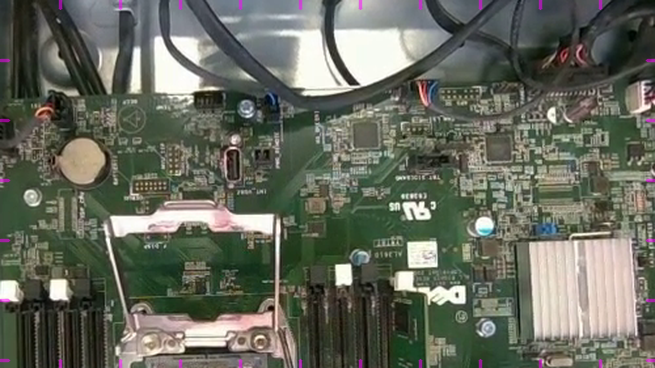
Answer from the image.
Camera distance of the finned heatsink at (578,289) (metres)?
0.212 m

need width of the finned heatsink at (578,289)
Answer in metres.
0.046 m

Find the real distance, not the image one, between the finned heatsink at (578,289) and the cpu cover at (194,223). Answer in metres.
0.162 m

